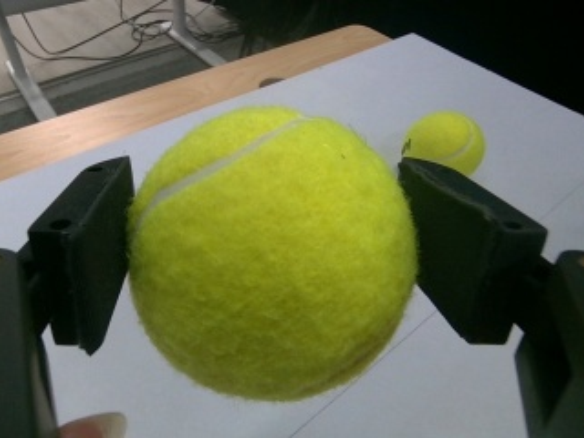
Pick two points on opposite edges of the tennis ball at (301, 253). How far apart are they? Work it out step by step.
Real span ≈ 6.4 cm
Endpoints: (130, 253), (415, 253)
Apparent span = 415 − 130 = 285 px
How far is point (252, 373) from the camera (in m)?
0.082
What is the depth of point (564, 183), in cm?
38.7
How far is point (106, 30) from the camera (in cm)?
208.4
